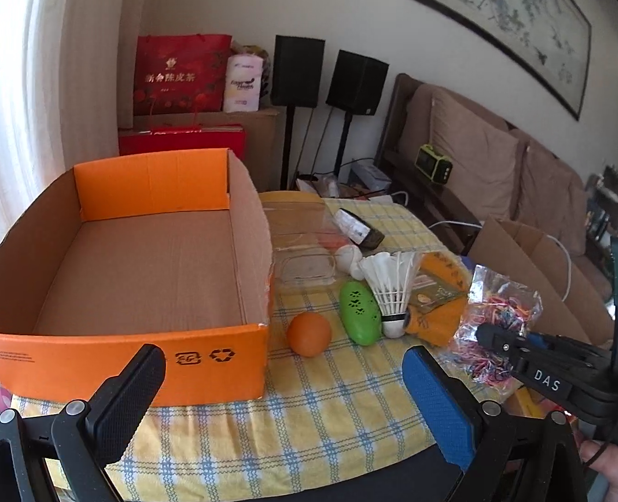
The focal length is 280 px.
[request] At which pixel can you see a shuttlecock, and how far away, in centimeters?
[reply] (x=392, y=282), 26.4cm
